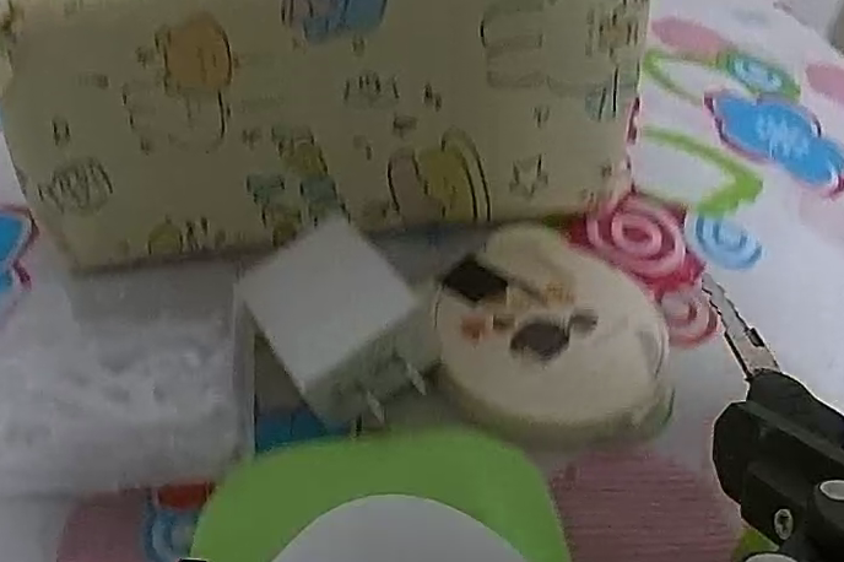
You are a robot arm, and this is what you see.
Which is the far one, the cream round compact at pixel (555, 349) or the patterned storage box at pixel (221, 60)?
The cream round compact.

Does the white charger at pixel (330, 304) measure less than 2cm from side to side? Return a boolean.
False

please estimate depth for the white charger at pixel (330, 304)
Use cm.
20.5cm.

